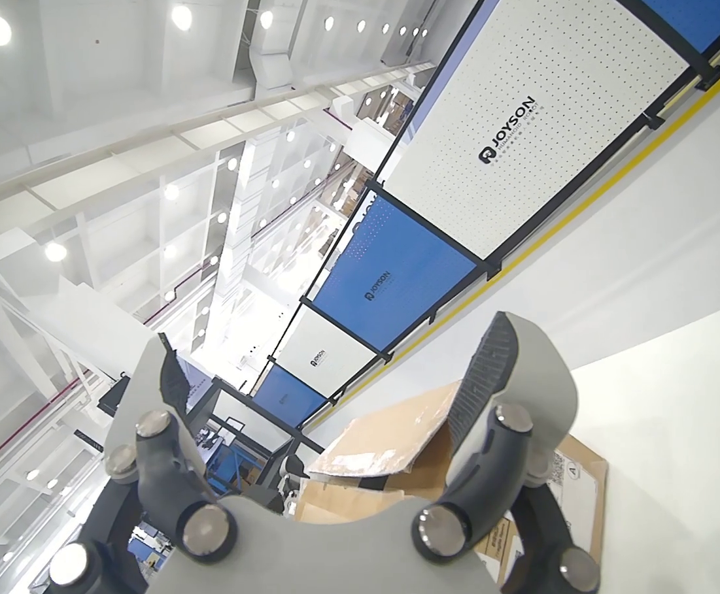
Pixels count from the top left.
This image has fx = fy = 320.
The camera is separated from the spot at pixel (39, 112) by 3.699 metres.
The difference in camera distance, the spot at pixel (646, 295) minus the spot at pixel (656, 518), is 0.908 metres.
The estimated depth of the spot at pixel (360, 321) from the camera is 2.450 metres.
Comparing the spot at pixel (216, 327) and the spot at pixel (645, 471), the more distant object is the spot at pixel (216, 327).
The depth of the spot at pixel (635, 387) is 0.323 metres.
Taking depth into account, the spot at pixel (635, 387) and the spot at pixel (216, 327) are 7.509 metres apart.
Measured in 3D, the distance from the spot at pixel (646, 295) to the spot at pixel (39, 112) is 6.455 metres.
